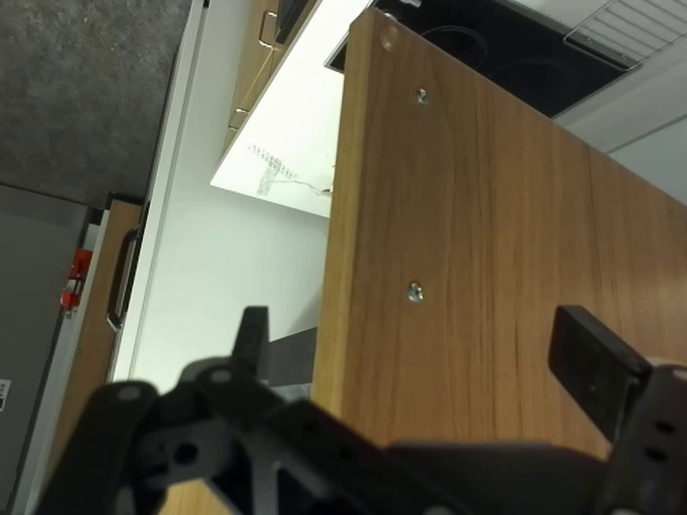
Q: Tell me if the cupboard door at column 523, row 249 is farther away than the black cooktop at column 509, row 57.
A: no
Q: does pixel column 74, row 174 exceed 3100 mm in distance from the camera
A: yes
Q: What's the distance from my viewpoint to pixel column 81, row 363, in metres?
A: about 3.53 m
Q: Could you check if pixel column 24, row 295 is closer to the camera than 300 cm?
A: no
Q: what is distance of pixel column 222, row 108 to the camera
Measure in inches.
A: about 74 in
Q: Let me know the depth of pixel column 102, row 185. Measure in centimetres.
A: about 406 cm
